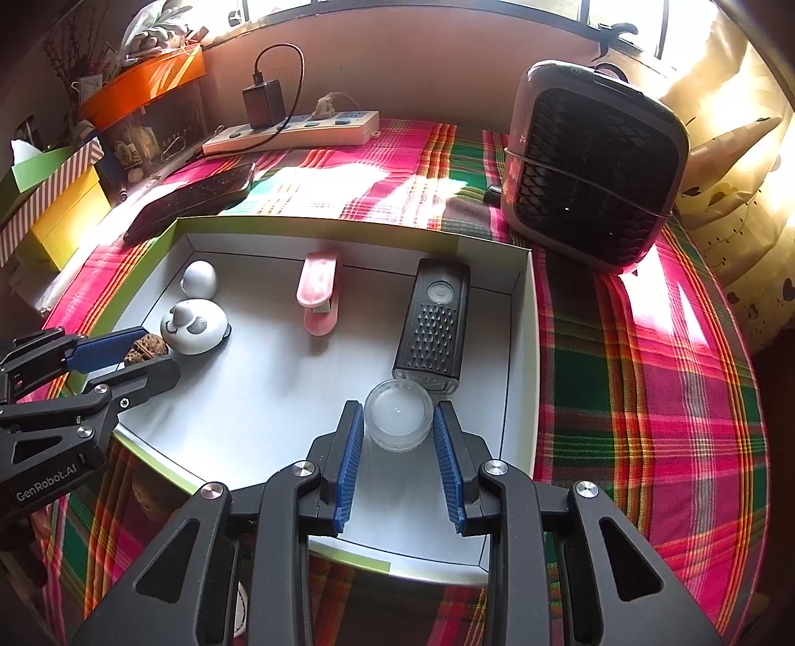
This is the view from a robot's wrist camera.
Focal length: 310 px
the pink clip breadth (mm) = 20
the black grater at [429, 355] width (mm) = 27
direct distance the plaid cloth at [650, 402]–the shallow box at [247, 409] (mm) = 222
